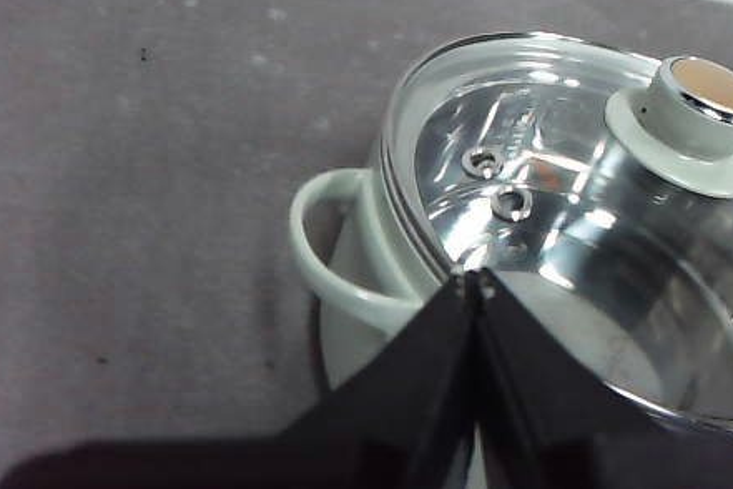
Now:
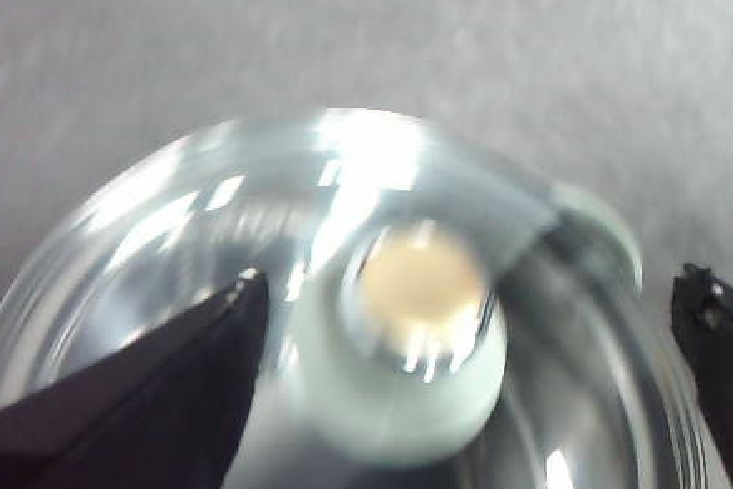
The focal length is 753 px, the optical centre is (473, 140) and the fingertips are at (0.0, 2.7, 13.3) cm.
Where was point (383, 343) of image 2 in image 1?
[687, 92]
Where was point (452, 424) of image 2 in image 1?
[721, 180]
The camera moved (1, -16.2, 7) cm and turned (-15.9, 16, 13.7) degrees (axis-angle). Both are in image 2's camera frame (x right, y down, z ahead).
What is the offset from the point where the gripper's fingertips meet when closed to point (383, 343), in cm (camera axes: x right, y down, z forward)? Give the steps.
Match in image 1: (687, 92)
Lens distortion: small
With the camera's turn undone = (687, 92) rotated by (15.9, -16, -13.7) degrees = (435, -147)
Parallax in y = -147 - 343 = -490 px
Pixels from centre = -147 - 140 = -287 px
Depth = (focal length * move down - pixels from centre * move ahead) / parallax = (753 * (-16.2) - (-287) * 7) / (-490) = (-12198.6 - (-2009)) / (-490) = -10189.6 / (-490) = 20.8 cm
Right of the camera = (x - centre x) * depth / focal length = (383 - 473) * 20.8 / 753 = -2.5 cm
Down from the camera = (y - centre y) * depth / focal length = (343 - 140) * 20.8 / 753 = 5.6 cm
From the fingertips = (right, down, depth) - fingertips = (-2.5, 5.6, 20.8) - (0.0, 2.7, 13.3) = (-2.5, 2.9, 7.5) cm
Between the fingers? no
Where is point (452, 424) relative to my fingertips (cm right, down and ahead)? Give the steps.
Match in image 1: (721, 180)
Lens distortion: small
With the camera's turn undone = (721, 180) rotated by (15.9, -16, -13.7) degrees = (485, -63)
Parallax in y = -63 - 424 = -487 px
Pixels from centre = -63 - 140 = -203 px
Depth = (focal length * move down - pixels from centre * move ahead) / parallax = (753 * (-16.2) - (-203) * 7) / (-487) = (-12198.6 - (-1421)) / (-487) = -10777.6 / (-487) = 22.1 cm
Right of the camera = (x - centre x) * depth / focal length = (452 - 473) * 22.1 / 753 = -0.6 cm
Down from the camera = (y - centre y) * depth / focal length = (424 - 140) * 22.1 / 753 = 8.3 cm
From the fingertips = (right, down, depth) - fingertips = (-0.6, 8.3, 22.1) - (0.0, 2.7, 13.3) = (-0.6, 5.6, 8.8) cm
Between the fingers? no
